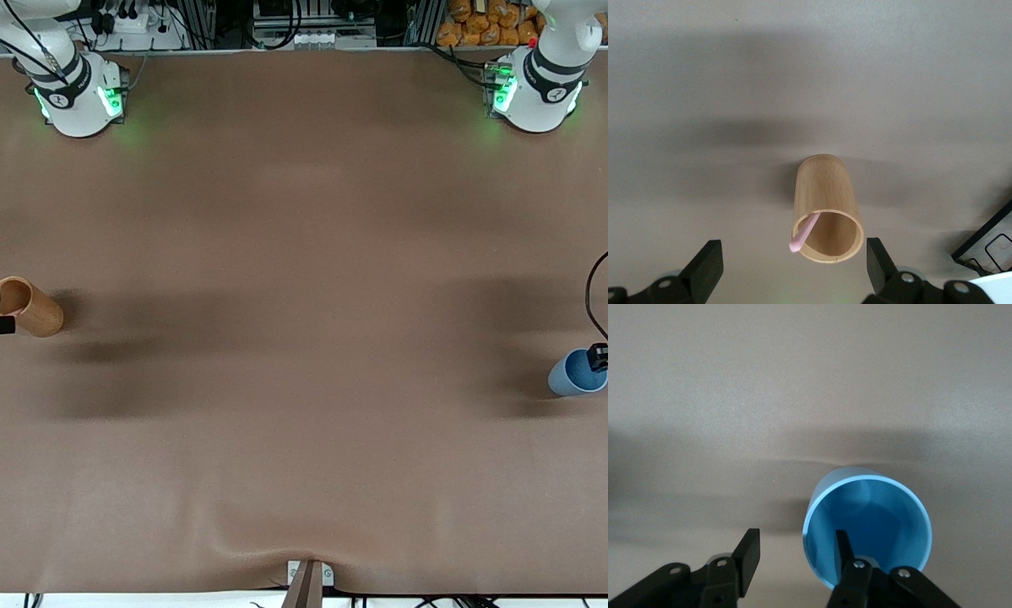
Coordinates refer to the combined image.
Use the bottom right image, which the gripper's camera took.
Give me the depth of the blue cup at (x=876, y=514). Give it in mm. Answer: 230 millimetres.
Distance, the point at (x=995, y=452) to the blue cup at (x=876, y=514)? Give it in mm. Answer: 139 millimetres.
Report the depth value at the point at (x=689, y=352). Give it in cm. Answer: 23.4 centimetres.
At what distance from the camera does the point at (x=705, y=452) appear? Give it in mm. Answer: 246 millimetres.
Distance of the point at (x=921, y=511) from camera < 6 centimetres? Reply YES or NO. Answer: NO.
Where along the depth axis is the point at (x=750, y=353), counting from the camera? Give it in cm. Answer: 23.4 centimetres.
